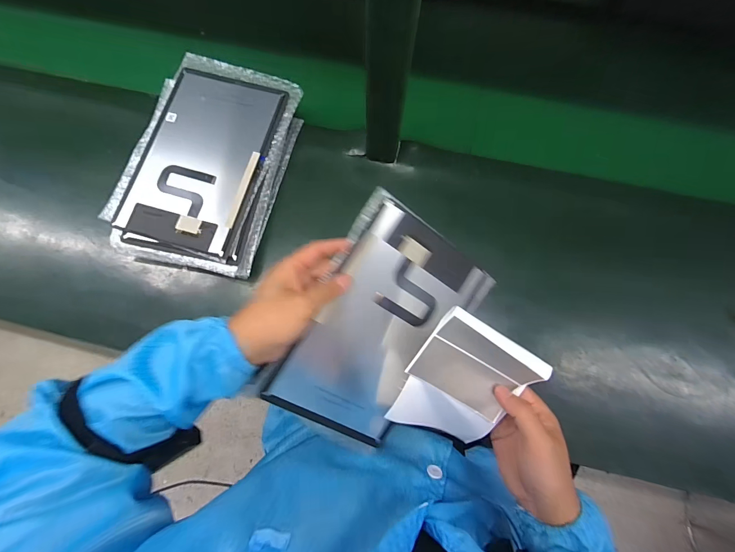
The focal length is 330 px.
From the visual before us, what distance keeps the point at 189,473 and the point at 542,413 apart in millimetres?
1085

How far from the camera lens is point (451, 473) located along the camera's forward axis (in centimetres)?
42.1

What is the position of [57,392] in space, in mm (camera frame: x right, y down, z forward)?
(-271, 102, 286)

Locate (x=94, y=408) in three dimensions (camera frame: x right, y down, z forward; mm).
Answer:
(-231, 112, 276)

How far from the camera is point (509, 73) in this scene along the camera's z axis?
0.524m

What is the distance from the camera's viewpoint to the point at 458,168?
1.674 ft

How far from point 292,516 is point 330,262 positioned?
0.754 ft

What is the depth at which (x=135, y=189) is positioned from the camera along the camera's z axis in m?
0.443

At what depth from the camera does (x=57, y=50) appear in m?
0.888

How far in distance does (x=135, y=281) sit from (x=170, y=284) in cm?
4.9

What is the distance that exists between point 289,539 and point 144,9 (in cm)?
168.6

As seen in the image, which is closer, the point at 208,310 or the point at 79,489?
the point at 79,489

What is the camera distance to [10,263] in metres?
0.466

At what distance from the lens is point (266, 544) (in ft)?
0.797

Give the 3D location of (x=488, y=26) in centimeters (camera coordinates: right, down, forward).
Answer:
(19.5, -40.3, 52.9)

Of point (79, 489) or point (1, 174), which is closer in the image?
point (79, 489)

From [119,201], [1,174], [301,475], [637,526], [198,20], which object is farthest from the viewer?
[198,20]

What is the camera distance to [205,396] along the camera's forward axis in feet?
0.966

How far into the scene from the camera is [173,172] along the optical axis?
0.439 metres

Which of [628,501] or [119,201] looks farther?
[628,501]

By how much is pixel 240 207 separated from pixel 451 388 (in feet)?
1.132

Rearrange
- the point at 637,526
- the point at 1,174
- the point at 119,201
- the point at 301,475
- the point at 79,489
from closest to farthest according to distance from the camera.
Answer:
the point at 79,489
the point at 301,475
the point at 119,201
the point at 1,174
the point at 637,526

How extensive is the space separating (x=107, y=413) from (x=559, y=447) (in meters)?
0.404
